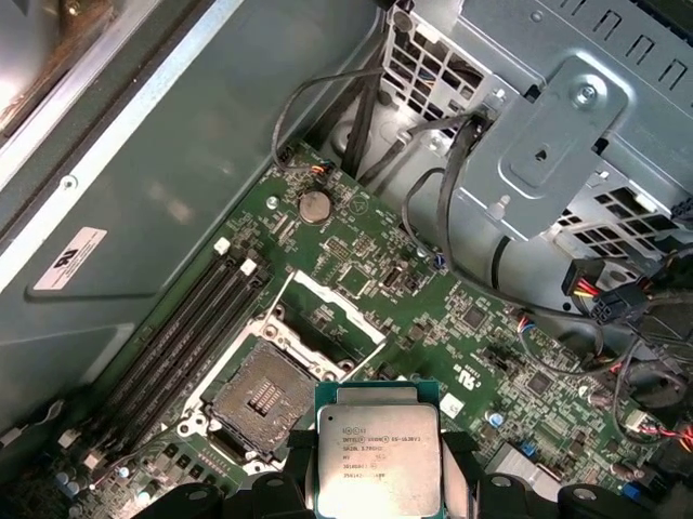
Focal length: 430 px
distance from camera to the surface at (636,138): 0.195 m
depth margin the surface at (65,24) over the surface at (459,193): 0.098 m
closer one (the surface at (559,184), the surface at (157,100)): the surface at (157,100)
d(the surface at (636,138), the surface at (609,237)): 0.072 m
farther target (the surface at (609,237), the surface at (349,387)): the surface at (609,237)
